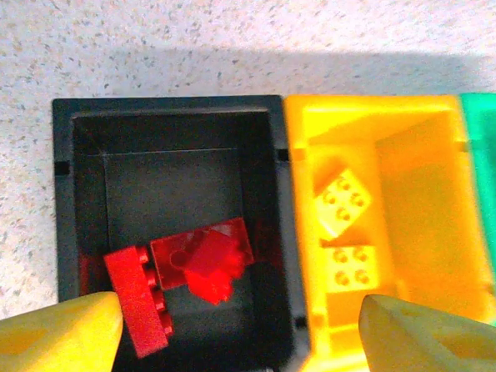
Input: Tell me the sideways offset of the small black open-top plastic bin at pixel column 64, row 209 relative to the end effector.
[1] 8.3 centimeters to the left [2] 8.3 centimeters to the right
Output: [1] 8.3 centimeters to the left
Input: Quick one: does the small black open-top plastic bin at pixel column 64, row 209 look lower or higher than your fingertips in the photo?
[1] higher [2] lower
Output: [1] higher
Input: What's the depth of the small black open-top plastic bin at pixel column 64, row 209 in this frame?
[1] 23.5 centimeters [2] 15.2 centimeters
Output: [2] 15.2 centimeters
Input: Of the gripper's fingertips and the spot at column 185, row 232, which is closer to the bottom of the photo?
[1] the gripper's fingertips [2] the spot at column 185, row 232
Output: [1] the gripper's fingertips
